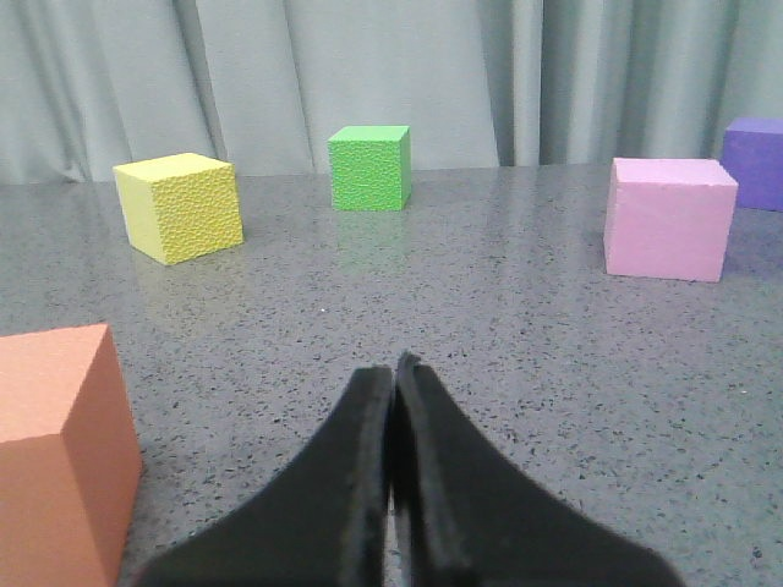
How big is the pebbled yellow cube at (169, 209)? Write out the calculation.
True span ≈ 8.3 cm
Opposite edges: (124, 218), (236, 196)
Apparent span = √((236 − 124)² + (218 − 196)²) = 114 px
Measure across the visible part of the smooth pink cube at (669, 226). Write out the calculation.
True span ≈ 7.8 cm
Opposite edges: (665, 278), (675, 159)
Apparent span = √((675 − 665)² + (278 − 159)²) = 119 px
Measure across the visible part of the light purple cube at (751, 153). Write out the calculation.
True span ≈ 7.3 cm
Opposite edges: (751, 118), (751, 207)
Apparent span = 207 − 118 = 89 px
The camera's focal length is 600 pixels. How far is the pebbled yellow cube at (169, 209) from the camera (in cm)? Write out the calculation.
Distance = focal length × true span / apparent span = 600 × 8.3 / 114 = 43.7 cm
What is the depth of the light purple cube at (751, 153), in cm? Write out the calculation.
Distance = focal length × true span / apparent span = 600 × 7.3 / 89 = 49.2 cm
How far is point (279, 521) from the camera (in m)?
0.065
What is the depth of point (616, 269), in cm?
37.0
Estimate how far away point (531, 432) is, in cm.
23.8
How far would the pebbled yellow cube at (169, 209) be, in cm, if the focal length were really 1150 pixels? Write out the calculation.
Distance = focal length × true span / apparent span = 1150 × 8.3 / 114 = 83.7 cm
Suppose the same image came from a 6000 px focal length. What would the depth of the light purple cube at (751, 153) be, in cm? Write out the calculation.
Distance = focal length × true span / apparent span = 6000 × 7.3 / 89 = 492.1 cm
